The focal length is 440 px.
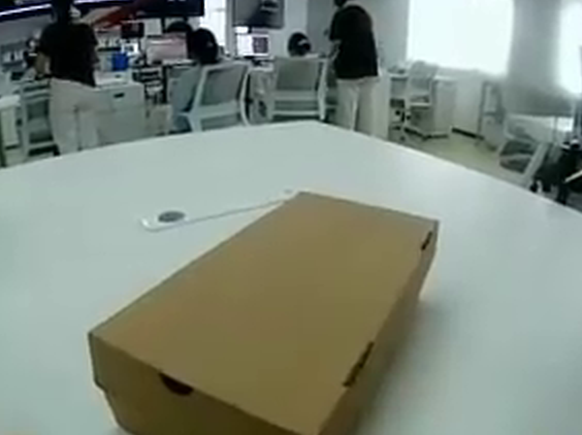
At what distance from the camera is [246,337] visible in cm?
24.5

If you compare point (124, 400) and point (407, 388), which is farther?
point (407, 388)

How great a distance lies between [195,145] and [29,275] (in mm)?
655

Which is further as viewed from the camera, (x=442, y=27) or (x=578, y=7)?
(x=442, y=27)

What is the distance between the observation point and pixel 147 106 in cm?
303.9

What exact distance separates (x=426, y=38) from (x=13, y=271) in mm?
5344

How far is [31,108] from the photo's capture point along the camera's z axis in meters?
2.562

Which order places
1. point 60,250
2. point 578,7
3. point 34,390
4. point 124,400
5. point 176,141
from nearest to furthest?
point 124,400 → point 34,390 → point 60,250 → point 176,141 → point 578,7

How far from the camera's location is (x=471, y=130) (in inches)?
183.00

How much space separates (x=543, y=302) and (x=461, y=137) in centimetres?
474.5

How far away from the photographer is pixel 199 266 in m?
0.322

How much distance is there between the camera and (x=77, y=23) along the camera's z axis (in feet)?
7.601

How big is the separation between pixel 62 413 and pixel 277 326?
195 mm

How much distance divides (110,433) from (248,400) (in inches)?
5.92

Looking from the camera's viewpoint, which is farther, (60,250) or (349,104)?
(349,104)

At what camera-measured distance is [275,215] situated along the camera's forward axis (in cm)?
41.9

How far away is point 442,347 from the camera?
37.6 cm

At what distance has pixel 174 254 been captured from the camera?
537mm

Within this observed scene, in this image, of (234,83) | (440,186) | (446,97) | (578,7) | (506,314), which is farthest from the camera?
(446,97)

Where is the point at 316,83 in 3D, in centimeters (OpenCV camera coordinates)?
(20.8, -108.7, 340.1)

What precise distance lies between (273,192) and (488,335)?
452mm

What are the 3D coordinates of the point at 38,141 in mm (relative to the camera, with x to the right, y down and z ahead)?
(-1773, -568, 2663)

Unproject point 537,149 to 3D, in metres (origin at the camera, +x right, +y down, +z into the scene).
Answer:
(1.321, -0.387, 2.052)
